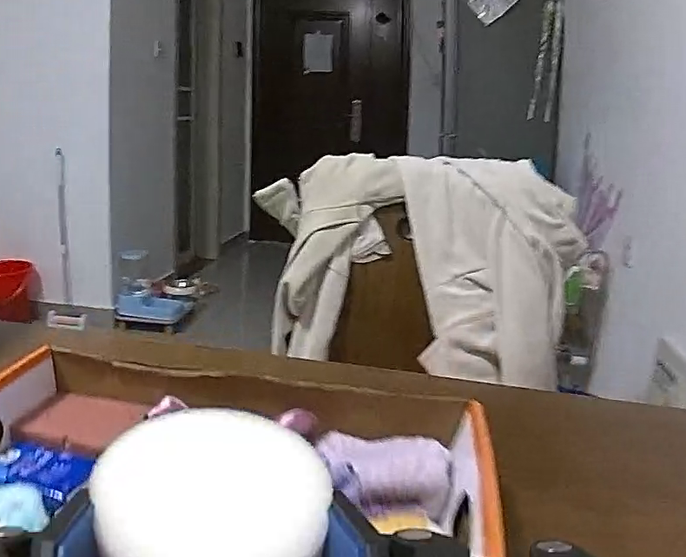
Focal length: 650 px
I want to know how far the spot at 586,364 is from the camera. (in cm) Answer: 205.8 cm
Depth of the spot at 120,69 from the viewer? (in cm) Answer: 272.5 cm
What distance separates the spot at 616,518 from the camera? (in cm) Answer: 42.5 cm
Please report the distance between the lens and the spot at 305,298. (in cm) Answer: 115.3 cm
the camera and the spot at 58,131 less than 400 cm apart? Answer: yes
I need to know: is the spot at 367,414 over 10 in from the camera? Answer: yes
